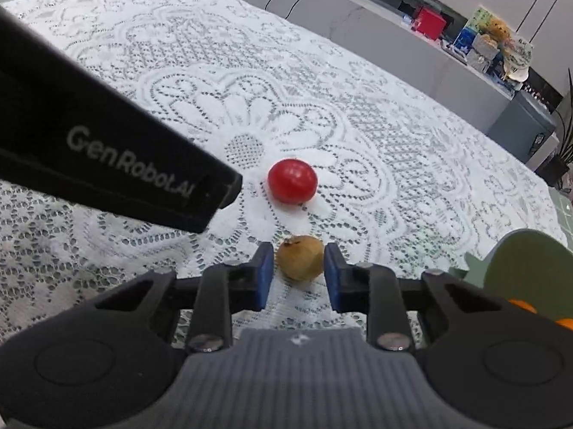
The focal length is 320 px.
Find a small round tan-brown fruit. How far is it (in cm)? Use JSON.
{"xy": [299, 257], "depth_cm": 16.8}
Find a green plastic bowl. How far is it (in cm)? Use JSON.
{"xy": [533, 263], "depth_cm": 16.9}
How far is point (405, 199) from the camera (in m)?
0.271
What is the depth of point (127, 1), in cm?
35.5
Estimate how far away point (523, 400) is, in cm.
3.2
